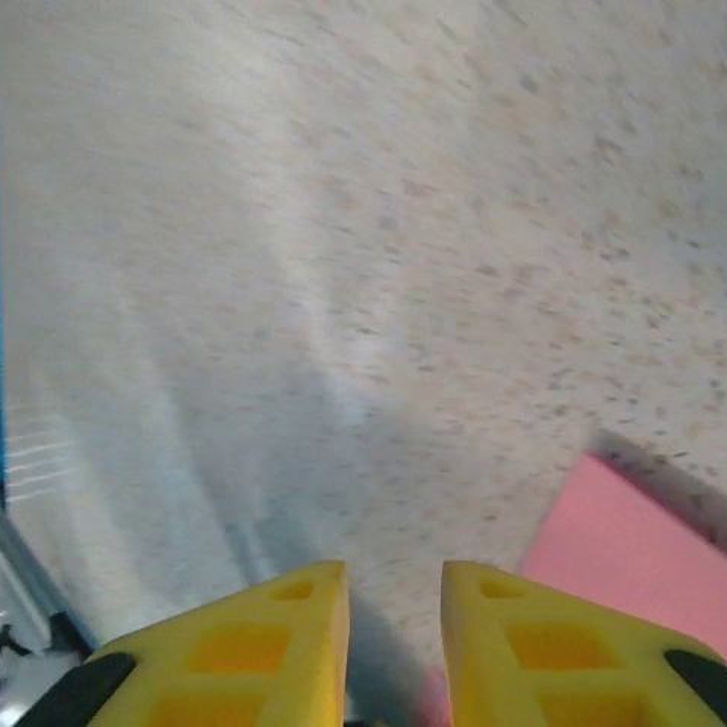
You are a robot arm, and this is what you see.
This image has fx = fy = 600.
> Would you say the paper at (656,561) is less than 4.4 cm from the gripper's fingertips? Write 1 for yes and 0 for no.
0
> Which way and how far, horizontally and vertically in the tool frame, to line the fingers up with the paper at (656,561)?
6.9 cm to the right, 4.0 cm down
